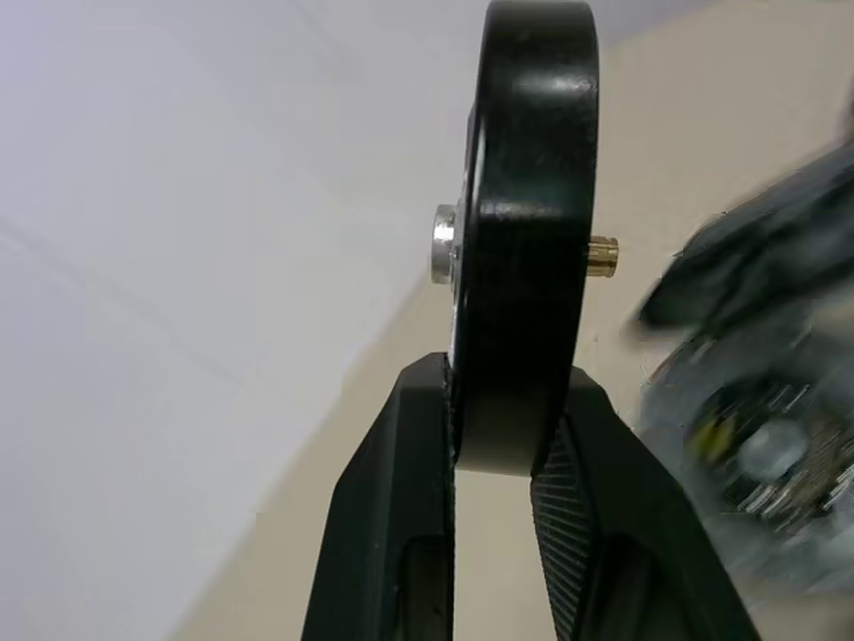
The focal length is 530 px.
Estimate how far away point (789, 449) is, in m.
0.171
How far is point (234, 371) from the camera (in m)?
0.620
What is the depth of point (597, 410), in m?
0.072
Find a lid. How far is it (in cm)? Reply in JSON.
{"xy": [778, 250], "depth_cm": 12.6}
